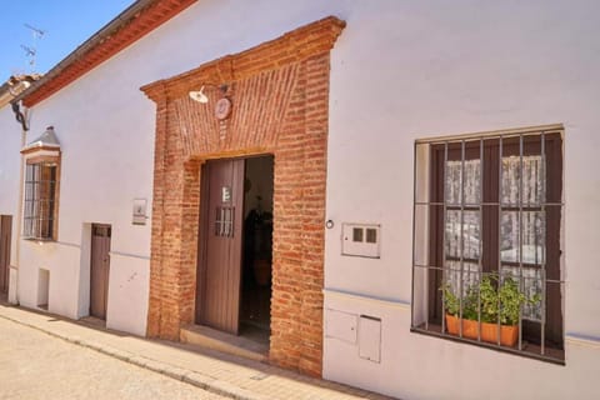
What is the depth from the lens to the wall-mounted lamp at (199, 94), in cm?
546.9
